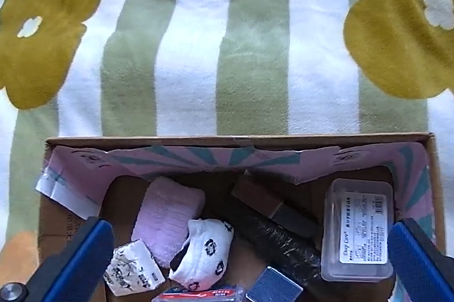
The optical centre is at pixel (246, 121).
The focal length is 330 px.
- What is the camera-relative position of the panda-print sock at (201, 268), in cm, with the axes x right, y down, z forward?
= [-3.9, 11.7, 25.6]
